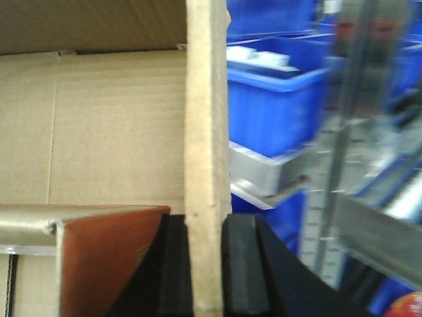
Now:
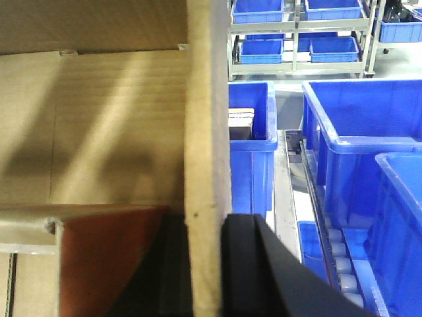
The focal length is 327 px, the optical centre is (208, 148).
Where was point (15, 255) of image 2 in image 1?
[14, 256]
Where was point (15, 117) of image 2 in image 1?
[14, 119]
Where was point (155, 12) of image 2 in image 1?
[155, 13]
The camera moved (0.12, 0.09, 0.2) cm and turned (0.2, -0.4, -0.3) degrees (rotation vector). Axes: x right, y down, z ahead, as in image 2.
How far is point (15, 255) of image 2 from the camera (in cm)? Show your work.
Same point in image 1: (14, 256)
Lens distortion: small
Without the rotation = (14, 256) rotated by (-0.2, 0.4, 0.3) degrees = (16, 256)
Shift in x = 16 - 15 = 1 px, too small to triangulate
Depth ≈ 27.0 cm
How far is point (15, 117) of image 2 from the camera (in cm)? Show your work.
Same point in image 1: (14, 119)
Lens distortion: small
Without the rotation = (14, 119) rotated by (-0.2, 0.4, 0.3) degrees = (17, 119)
Shift in x = 17 - 15 = 2 px, too small to triangulate
Depth ≈ 30.2 cm
